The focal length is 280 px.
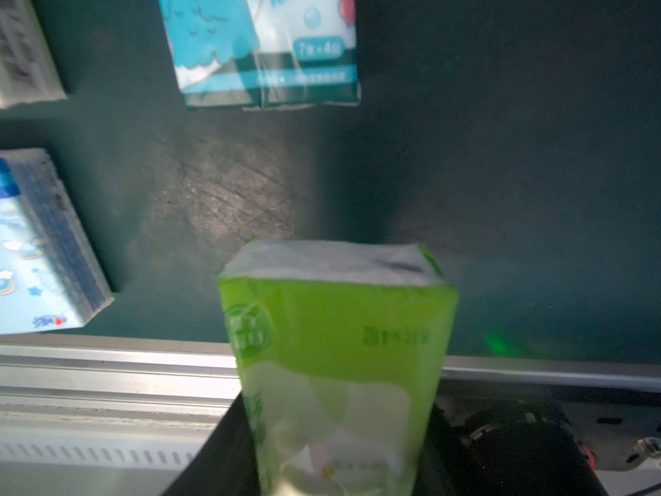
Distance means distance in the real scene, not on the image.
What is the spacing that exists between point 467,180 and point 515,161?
20 mm

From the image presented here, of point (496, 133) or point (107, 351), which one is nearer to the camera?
point (496, 133)

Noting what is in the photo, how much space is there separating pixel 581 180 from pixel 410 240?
0.250 feet

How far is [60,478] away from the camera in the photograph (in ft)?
0.743

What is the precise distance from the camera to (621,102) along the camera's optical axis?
11.0 cm

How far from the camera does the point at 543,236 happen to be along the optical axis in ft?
0.446

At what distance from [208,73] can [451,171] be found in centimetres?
10.0

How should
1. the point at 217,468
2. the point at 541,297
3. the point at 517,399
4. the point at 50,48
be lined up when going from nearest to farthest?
the point at 217,468
the point at 50,48
the point at 541,297
the point at 517,399

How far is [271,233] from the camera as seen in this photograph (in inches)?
5.20

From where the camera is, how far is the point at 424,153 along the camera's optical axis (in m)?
0.117

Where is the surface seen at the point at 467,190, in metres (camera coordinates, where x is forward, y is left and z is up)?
(0.125, -0.061, 0.024)

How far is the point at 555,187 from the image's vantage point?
125 millimetres

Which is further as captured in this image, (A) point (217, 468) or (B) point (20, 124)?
(B) point (20, 124)

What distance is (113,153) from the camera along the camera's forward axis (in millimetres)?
114

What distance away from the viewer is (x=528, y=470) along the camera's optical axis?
0.518 feet

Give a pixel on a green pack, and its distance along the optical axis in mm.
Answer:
[334,344], 57 mm

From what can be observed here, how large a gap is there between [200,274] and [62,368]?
11.9cm

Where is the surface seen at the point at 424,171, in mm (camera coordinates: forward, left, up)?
(120, -41, 31)
